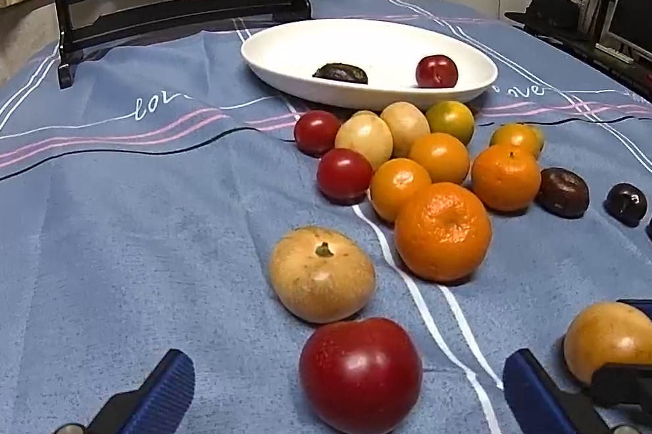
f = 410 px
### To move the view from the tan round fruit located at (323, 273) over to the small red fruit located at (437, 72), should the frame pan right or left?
right

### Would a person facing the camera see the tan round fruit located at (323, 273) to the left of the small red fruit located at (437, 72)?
no

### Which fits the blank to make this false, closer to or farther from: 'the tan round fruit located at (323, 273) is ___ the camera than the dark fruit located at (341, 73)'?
farther from

